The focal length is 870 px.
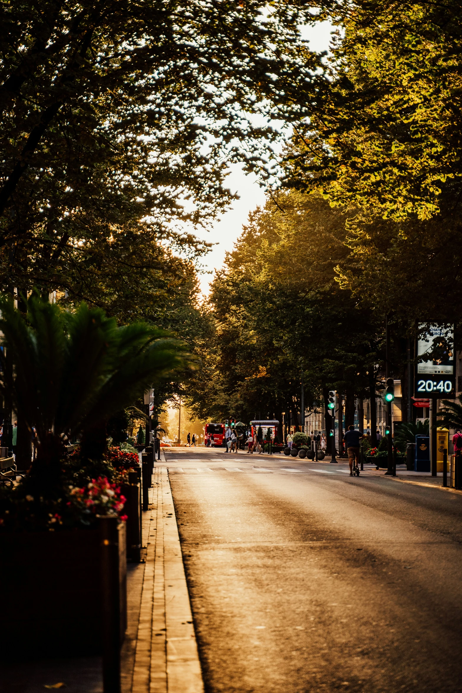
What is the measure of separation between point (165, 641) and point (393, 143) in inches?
413

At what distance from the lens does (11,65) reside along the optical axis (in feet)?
46.9

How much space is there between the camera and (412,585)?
28.2 feet

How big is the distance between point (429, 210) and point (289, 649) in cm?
1177

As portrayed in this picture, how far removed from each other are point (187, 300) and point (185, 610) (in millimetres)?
60905

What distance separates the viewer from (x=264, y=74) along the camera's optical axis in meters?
12.5

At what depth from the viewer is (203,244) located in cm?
2309

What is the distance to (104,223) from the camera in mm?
20281

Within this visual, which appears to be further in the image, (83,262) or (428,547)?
(83,262)

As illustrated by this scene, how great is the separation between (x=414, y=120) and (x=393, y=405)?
2105 inches

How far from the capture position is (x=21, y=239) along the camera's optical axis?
18.7 metres

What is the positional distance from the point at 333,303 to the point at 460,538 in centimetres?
3151

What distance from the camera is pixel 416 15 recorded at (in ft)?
57.0

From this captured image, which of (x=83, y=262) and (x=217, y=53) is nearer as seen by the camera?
(x=217, y=53)

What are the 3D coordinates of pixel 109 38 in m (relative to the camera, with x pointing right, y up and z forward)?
(-2.03, 5.15, 14.50)

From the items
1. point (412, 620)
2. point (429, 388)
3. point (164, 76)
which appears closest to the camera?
point (412, 620)

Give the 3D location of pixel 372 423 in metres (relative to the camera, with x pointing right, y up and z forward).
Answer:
(7.55, -4.09, 46.41)

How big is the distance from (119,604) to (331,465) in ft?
124

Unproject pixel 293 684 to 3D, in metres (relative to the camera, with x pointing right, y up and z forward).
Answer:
(0.38, -2.06, 5.30)

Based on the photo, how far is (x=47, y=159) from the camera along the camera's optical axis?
14406 millimetres

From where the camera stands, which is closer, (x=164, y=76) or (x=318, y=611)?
(x=318, y=611)

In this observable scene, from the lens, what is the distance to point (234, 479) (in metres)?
26.2

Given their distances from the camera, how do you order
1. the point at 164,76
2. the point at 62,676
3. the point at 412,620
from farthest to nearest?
the point at 164,76, the point at 412,620, the point at 62,676
